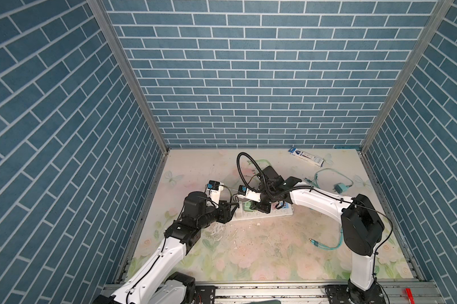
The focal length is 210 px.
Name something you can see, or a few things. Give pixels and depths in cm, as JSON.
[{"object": "teal loose cable", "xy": [316, 243], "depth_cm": 87.9}, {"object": "red white pen", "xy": [409, 293], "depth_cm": 75.4}, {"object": "blue white toothpaste box", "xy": [309, 158], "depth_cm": 117.8}]
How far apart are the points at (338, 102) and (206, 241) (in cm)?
90.9
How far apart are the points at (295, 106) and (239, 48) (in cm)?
38.5
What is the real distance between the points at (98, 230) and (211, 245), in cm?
41.1
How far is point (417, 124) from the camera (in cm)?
86.5
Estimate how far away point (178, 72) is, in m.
0.927
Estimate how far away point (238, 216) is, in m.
0.901
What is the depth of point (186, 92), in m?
1.002
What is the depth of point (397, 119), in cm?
99.0
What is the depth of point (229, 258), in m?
0.849
